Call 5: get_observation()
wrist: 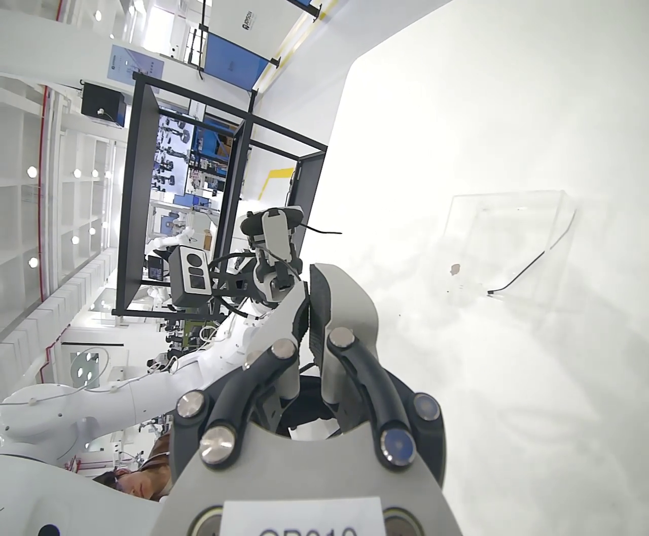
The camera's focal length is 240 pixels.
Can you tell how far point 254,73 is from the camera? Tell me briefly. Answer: Point 254,73 sits 10.5 ft from the camera.
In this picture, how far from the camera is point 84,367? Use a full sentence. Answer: Seen from the camera, point 84,367 lies at a depth of 11.0 ft.
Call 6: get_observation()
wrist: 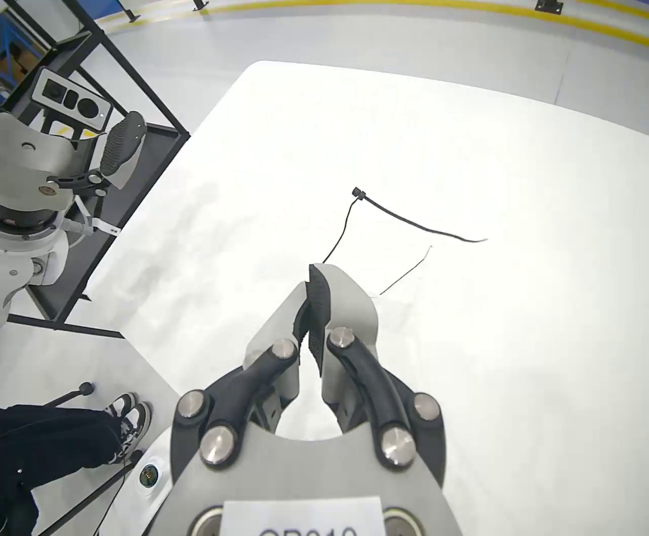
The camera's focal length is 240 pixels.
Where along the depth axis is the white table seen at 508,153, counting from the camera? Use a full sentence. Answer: The distance from the camera to the white table seen at 508,153 is 1.0 ft.
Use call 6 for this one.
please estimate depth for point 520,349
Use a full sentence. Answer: From the look of it, point 520,349 is 0.8 ft from the camera.
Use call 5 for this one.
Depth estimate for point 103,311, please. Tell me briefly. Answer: Looking through the camera, point 103,311 is about 12.3 ft away.
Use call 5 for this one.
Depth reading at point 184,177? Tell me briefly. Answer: Point 184,177 is at a depth of 10.0 ft.
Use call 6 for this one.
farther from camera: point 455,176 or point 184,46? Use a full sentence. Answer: Between point 455,176 and point 184,46, the more distant from the lens is point 184,46.
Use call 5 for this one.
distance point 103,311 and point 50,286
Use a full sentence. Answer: In the real scene, point 103,311 and point 50,286 are separated by 2.6 ft, point to point.
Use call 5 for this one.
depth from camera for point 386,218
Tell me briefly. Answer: The z-distance from the camera to point 386,218 is 1.3 ft.
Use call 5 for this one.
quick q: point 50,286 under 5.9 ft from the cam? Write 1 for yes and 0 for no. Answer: 0
